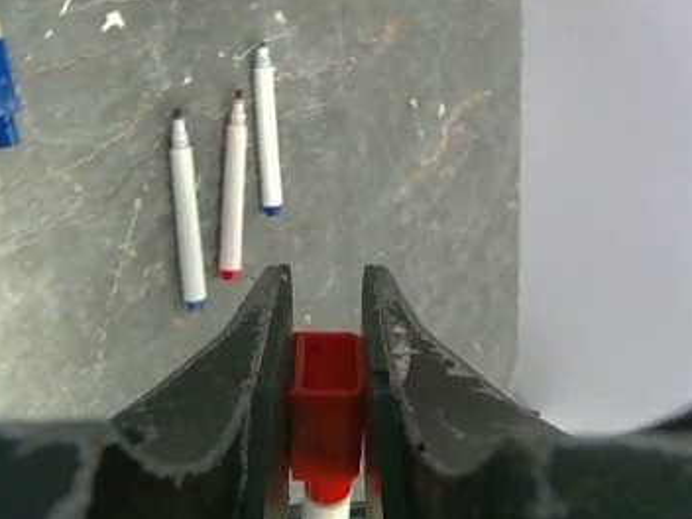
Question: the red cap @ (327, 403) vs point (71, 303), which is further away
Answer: Point (71, 303) is further away.

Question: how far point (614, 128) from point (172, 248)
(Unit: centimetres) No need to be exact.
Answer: Around 52 cm, point to point.

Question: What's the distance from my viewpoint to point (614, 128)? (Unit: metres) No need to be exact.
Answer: The depth is 0.71 m.

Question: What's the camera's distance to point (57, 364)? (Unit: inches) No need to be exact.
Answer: I'd estimate 11 in.

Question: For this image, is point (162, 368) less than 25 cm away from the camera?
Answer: No

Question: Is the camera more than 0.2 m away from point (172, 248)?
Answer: Yes

